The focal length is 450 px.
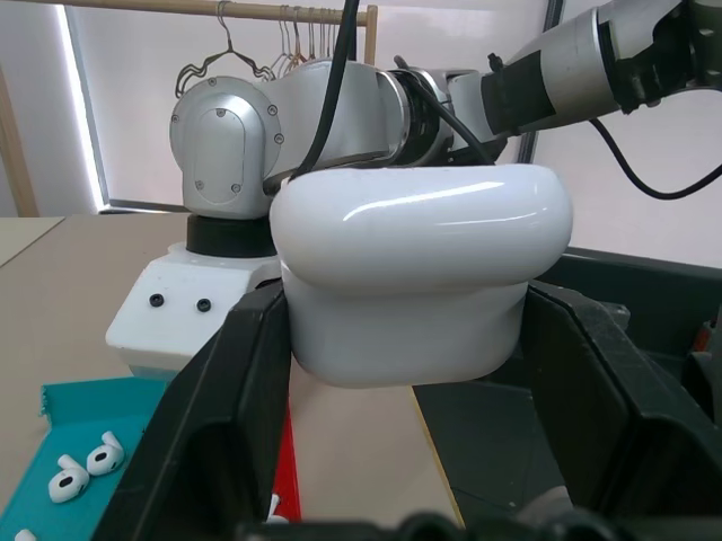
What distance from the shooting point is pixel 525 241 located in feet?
0.241

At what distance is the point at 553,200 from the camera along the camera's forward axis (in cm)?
7.5

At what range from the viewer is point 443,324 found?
0.090m

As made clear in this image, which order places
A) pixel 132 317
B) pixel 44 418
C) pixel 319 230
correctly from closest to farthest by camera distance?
pixel 319 230 < pixel 132 317 < pixel 44 418

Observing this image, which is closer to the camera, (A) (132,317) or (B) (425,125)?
(A) (132,317)

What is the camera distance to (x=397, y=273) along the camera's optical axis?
0.075m

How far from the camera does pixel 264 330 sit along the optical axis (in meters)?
0.078

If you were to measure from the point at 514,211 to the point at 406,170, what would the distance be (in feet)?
0.066

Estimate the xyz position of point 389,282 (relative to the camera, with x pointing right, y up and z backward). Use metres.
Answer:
(0.005, -0.001, -0.076)

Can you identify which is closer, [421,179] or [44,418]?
[421,179]

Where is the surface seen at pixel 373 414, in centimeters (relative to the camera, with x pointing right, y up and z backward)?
(0.8, -8.9, -28.3)

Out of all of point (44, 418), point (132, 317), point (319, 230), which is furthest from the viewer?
point (44, 418)

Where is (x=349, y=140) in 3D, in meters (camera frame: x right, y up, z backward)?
(-0.006, 0.068, -0.224)

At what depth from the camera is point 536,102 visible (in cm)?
28.2

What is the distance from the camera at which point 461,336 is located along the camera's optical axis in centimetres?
9.1

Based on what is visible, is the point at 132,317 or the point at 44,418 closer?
the point at 132,317

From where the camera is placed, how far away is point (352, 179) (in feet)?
0.251

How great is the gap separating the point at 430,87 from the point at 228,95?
0.127 metres

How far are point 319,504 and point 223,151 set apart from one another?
0.589ft

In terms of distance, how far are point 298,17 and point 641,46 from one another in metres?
0.613

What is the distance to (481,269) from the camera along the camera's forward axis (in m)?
0.076

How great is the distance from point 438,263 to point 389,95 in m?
0.208
